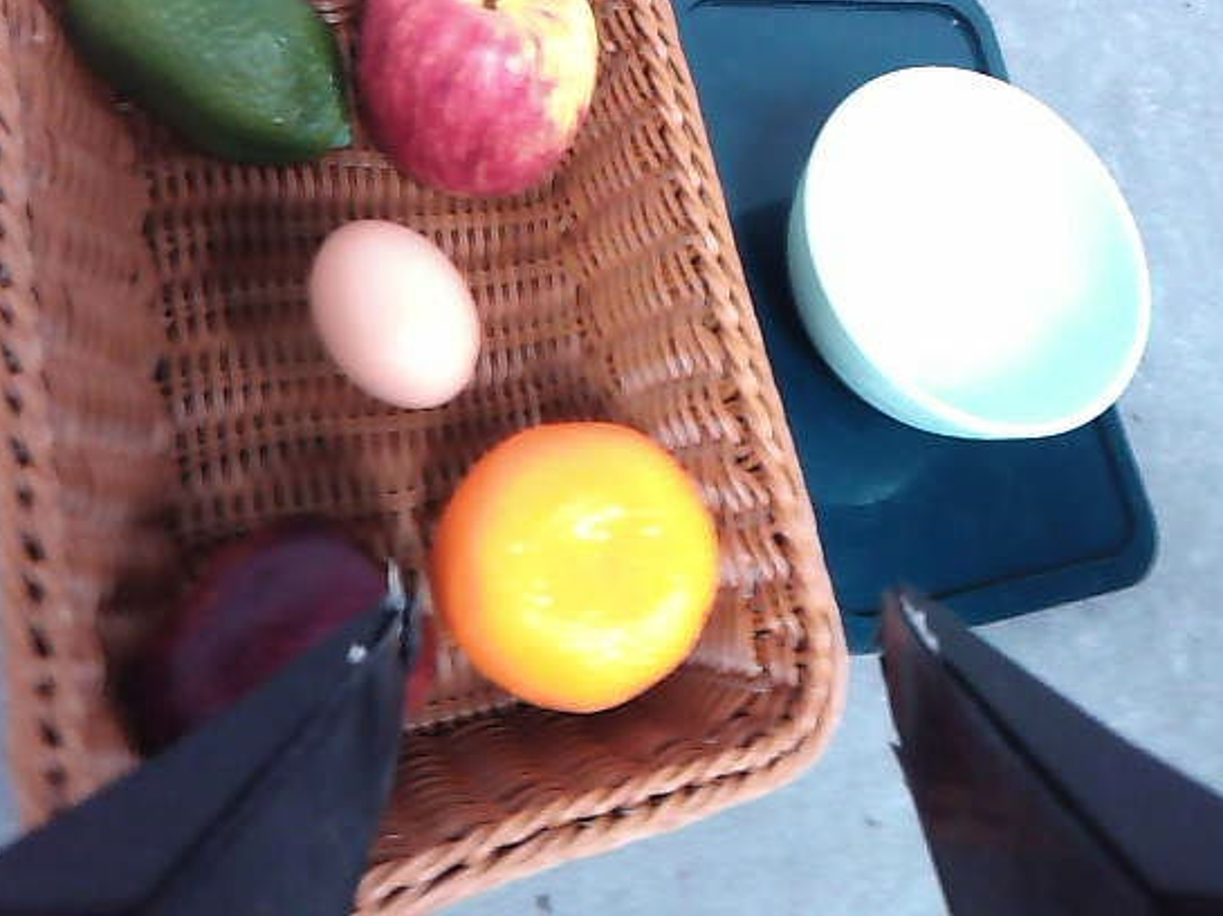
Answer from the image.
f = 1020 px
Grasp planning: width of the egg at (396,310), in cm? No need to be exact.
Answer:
6 centimeters
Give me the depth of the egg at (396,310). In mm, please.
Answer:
282 millimeters
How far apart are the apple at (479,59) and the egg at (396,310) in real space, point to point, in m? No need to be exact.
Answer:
0.07 meters
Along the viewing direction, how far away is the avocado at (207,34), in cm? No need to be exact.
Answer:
27 centimeters
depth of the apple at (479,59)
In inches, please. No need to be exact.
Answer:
11 inches
